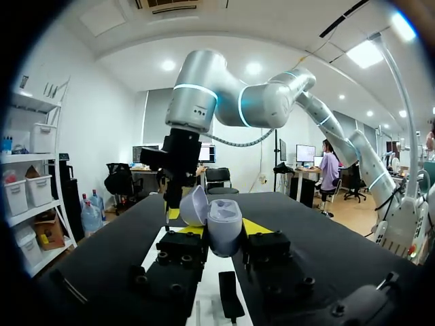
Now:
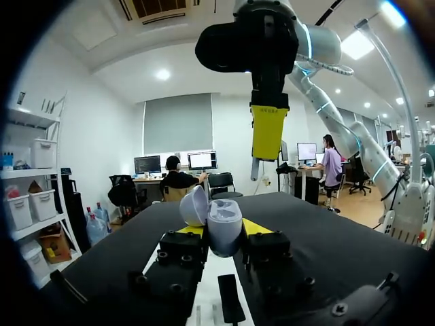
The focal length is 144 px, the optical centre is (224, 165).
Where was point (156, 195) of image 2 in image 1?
[152, 185]
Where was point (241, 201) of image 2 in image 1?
[239, 200]
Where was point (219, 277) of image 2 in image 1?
[219, 273]
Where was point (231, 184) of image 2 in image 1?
[228, 179]
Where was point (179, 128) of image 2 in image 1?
hidden
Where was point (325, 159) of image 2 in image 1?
[323, 163]
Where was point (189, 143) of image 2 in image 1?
hidden
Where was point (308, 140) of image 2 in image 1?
[308, 143]
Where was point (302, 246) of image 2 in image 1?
[297, 248]
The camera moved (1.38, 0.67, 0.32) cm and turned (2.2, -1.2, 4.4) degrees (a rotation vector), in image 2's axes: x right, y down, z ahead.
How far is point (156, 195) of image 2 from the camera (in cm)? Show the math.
Match in image 1: (152, 185)
Lens distortion: too large to triangulate
Estimated depth: about 240.4 cm
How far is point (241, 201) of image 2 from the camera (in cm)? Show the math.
Match in image 1: (239, 200)
Lens distortion: small
With the camera's turn undone = (239, 200) rotated by (-2.2, 1.2, -4.4) degrees = (245, 205)
Disparity in x = 245 - 241 = 4 px, too small to triangulate
Estimated depth: about 62.5 cm
